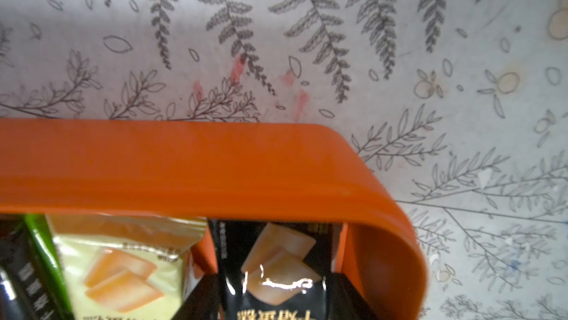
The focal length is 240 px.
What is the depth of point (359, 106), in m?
0.099
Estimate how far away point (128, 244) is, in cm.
8.1
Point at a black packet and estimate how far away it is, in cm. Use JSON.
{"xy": [256, 276], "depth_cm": 8.5}
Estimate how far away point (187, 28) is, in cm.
8.9
